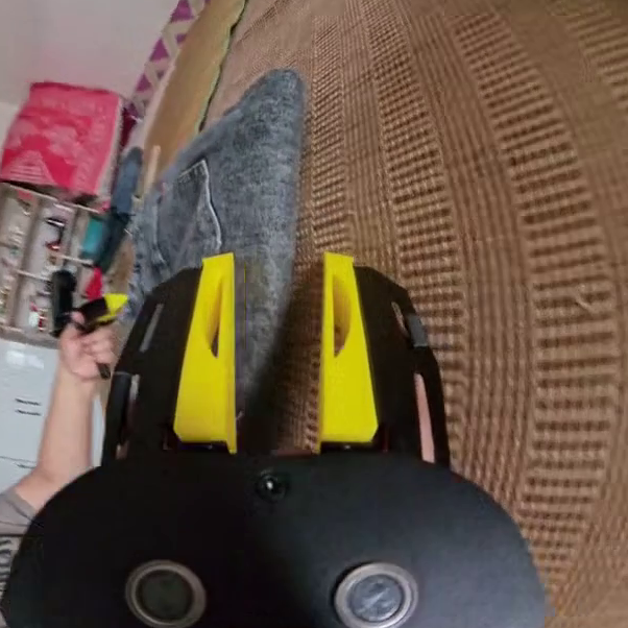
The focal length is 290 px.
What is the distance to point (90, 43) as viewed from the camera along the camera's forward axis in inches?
52.64

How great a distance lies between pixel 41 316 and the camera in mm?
2334

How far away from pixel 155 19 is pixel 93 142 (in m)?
1.400

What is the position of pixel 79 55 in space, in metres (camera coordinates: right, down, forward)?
(-2.114, -2.253, 1.432)

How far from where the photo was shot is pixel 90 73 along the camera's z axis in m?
1.675

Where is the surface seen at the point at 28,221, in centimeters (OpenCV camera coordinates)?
(-298.2, -82.8, 207.4)

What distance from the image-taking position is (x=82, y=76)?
1690mm

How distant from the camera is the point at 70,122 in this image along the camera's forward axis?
6.185 feet

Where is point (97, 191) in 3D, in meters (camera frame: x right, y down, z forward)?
(-2.108, -1.123, 2.218)

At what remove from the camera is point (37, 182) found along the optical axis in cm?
185.8

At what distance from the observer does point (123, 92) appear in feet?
6.615

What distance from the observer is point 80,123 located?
1946 millimetres

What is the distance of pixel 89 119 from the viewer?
1.977 m
